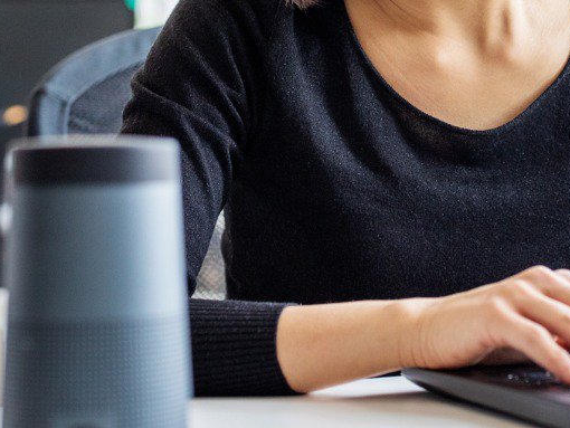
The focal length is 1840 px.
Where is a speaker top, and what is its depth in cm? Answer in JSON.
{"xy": [94, 160], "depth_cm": 90.5}
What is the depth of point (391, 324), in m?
1.243
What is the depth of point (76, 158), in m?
0.904
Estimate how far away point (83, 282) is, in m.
0.909
